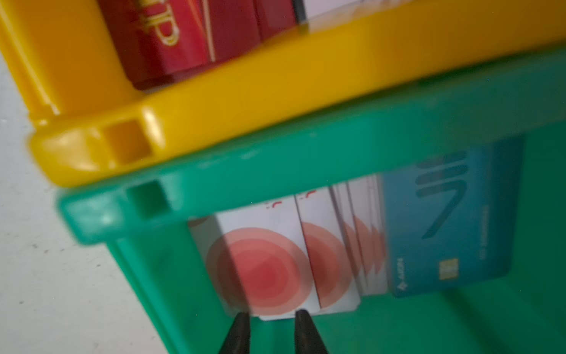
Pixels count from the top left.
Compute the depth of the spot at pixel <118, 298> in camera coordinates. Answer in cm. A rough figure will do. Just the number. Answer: 15
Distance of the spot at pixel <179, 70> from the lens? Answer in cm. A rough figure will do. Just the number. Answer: 10
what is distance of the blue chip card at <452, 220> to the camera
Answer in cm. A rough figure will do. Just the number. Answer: 11
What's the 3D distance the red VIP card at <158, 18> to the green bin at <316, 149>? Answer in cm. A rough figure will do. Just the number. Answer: 9
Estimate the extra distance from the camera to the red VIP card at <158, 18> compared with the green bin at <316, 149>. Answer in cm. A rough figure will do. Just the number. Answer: 5
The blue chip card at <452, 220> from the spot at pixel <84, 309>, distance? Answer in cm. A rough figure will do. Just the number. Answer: 21
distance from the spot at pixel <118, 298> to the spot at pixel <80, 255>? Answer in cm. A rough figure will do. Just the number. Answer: 3
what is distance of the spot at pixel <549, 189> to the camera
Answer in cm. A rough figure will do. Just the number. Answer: 10
